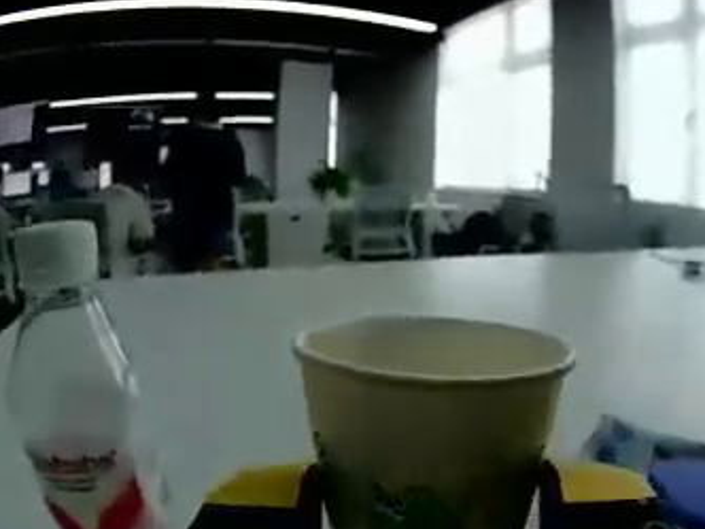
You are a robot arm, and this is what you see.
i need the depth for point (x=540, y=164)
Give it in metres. 3.21 m.
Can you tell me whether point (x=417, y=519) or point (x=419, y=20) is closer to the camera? Point (x=417, y=519).
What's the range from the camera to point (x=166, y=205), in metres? 2.40 m.
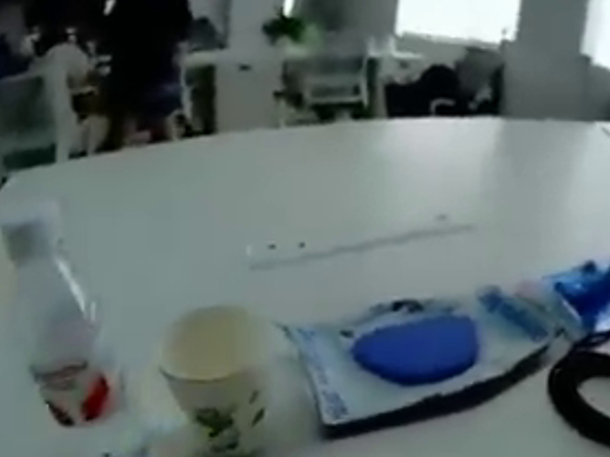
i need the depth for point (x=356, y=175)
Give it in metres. 0.77 m.
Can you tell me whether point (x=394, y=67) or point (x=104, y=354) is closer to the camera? Point (x=104, y=354).
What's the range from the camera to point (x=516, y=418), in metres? 0.29 m.
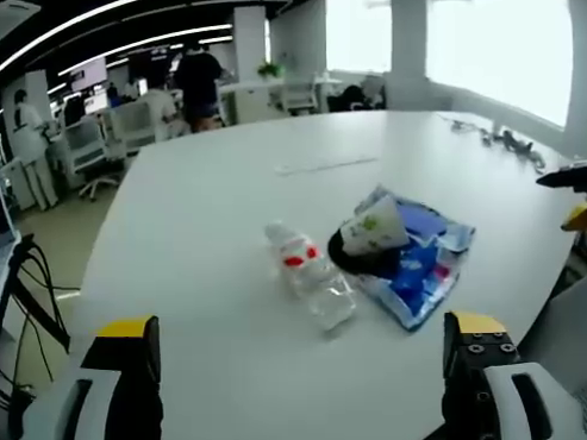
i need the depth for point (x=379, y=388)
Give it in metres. 0.21 m.
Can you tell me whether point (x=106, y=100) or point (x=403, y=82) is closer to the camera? Point (x=403, y=82).
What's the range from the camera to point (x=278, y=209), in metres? 0.49 m.
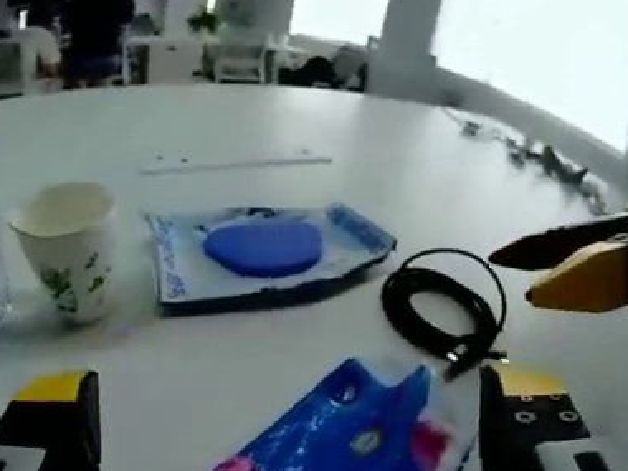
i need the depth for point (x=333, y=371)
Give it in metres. 0.21 m.
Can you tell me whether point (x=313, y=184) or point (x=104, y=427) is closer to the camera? Point (x=104, y=427).
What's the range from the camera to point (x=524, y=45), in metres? 1.86 m.
